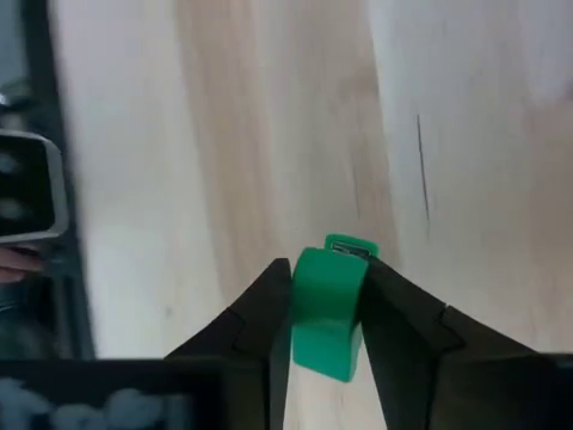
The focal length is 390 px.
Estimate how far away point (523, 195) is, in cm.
12.6
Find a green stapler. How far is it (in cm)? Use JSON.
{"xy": [328, 307], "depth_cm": 9.5}
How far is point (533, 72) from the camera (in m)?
0.12
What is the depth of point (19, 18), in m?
0.18
